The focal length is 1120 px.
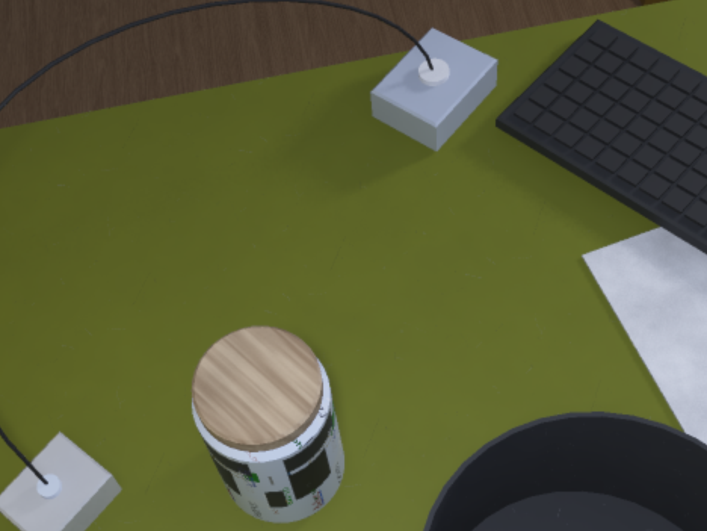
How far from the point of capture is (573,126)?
2.902ft

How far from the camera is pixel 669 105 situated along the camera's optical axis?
88.4 cm

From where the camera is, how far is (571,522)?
733mm

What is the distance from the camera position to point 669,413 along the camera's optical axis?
2.532 ft

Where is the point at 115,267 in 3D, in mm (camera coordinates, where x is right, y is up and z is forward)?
(-186, -1, 868)

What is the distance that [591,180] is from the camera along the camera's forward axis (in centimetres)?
86.6

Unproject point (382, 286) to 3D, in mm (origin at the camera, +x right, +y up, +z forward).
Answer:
(21, -16, 841)

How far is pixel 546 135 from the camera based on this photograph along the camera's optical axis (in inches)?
34.73

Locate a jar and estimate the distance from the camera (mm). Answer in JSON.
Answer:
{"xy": [269, 422], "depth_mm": 643}

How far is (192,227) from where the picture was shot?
88.2 cm

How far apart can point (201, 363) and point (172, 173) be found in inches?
11.23

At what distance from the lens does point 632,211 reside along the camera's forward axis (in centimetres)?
85.9
